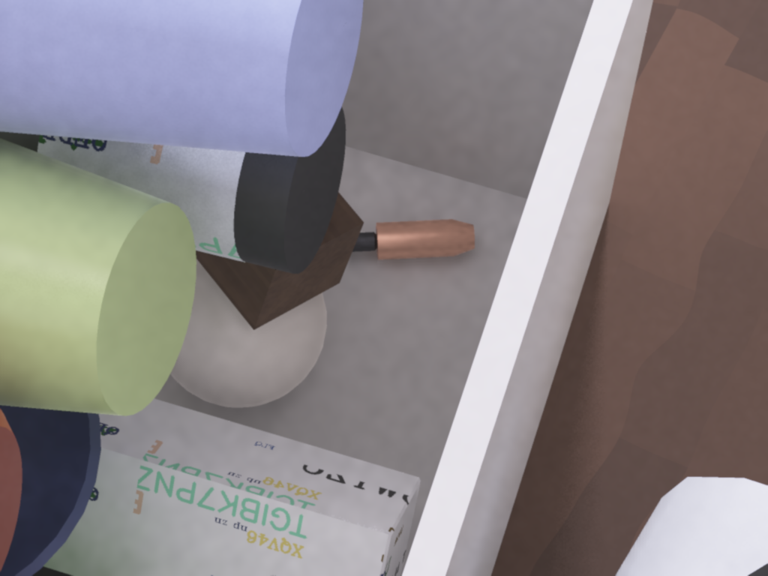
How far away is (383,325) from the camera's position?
823 mm

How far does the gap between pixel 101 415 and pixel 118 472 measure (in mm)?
22

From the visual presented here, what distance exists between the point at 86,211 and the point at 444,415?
20.5 cm

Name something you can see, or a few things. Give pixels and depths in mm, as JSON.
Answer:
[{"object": "plug", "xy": [418, 239], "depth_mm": 824}]

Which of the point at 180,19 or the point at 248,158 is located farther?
the point at 248,158

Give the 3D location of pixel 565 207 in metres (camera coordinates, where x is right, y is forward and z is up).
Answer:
(0.044, 0.601, 0.020)

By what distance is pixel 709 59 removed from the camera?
873mm

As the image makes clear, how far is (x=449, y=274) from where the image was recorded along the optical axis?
32.73 inches

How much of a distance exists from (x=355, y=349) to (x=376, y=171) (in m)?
0.067

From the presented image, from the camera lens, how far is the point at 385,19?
0.771 meters

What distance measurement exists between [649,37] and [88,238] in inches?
12.04

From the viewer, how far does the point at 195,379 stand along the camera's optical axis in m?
0.776

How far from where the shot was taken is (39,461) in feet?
2.336

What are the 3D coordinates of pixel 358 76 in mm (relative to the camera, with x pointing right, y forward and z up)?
(-8, 807, 69)

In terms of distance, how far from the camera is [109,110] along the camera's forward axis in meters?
0.625

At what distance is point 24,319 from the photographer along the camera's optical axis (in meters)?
0.632
